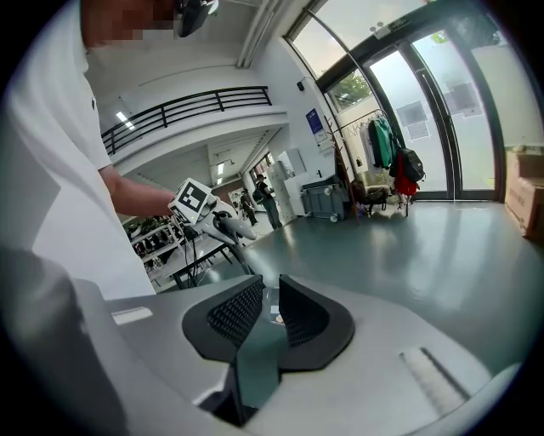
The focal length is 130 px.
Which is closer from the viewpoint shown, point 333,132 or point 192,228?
point 192,228

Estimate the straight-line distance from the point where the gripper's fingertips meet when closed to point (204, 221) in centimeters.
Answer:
25.6

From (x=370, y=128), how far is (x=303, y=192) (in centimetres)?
171.1

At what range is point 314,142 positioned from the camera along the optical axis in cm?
236.9

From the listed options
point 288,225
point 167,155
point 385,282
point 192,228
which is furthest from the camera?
point 288,225

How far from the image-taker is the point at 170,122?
182.4 cm

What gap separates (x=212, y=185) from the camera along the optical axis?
15.512ft

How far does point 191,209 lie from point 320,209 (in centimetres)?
250.4

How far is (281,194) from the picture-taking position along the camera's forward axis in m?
3.44

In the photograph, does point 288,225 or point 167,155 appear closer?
point 167,155

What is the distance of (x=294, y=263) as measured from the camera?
1.54 m

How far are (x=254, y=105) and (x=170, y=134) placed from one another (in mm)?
1974

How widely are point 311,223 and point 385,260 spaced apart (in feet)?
5.43

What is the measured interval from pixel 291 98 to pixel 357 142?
167.7 centimetres

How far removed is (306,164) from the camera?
9.334 feet

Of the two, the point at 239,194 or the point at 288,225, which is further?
the point at 239,194

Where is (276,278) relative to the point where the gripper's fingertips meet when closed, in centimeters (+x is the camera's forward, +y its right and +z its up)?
(128.3, 5.6, -69.4)

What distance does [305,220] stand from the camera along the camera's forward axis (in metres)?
2.91

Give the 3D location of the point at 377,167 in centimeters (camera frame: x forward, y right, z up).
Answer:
(140.2, 142.3, 62.7)

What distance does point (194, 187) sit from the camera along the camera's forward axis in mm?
265

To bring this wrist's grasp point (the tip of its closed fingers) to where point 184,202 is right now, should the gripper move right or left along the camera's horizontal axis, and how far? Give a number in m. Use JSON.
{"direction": "left", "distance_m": 0.182}

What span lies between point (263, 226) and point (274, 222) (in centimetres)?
74.9

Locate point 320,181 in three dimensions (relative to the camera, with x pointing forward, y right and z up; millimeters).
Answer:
(2270, 880, 592)

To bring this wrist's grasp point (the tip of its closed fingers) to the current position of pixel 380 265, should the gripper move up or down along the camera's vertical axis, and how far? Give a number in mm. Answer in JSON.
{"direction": "down", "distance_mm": 410}

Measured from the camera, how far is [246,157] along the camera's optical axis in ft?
15.03

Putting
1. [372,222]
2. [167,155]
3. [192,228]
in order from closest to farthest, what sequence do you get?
1. [192,228]
2. [372,222]
3. [167,155]

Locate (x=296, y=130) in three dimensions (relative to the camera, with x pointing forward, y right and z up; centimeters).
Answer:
(260.7, 54.0, 188.0)
